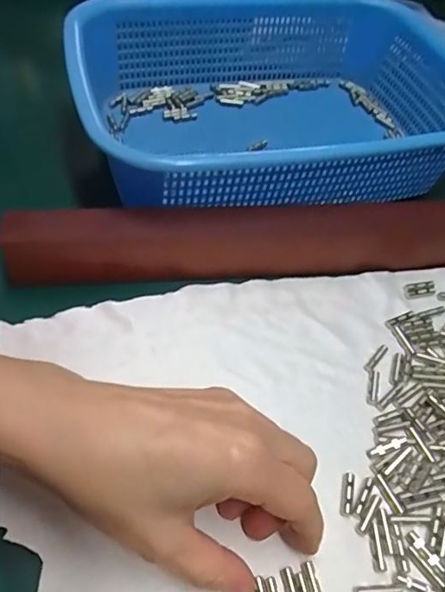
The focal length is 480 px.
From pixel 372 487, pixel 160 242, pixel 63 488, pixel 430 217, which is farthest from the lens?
pixel 430 217

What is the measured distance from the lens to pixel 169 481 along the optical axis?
169mm

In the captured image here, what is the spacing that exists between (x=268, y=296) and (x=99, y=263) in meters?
0.106

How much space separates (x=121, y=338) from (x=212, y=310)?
0.186 feet

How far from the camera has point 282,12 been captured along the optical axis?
1.382 ft

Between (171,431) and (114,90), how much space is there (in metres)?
0.336

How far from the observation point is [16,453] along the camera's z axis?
6.48 inches

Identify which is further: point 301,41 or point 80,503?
point 301,41

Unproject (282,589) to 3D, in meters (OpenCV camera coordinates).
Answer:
(0.026, 0.128, 0.205)

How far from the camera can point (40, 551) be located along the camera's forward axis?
204mm

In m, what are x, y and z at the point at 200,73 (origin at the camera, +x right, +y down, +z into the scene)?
(-0.020, -0.197, 0.434)

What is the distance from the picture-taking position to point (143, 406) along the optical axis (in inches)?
7.11

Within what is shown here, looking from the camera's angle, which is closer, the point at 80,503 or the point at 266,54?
the point at 80,503

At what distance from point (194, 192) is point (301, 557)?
0.681ft

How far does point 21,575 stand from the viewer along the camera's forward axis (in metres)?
0.197

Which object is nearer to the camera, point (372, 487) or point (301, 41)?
point (372, 487)

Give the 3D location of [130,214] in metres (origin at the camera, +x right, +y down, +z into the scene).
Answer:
(-0.054, -0.048, 0.282)

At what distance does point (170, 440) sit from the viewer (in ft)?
0.564

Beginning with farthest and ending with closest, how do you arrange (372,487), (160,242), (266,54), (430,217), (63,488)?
(266,54), (430,217), (160,242), (372,487), (63,488)

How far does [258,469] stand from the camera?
6.81 inches

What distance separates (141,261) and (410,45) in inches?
11.99

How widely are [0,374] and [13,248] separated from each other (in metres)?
0.103

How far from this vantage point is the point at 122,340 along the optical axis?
27.4 cm
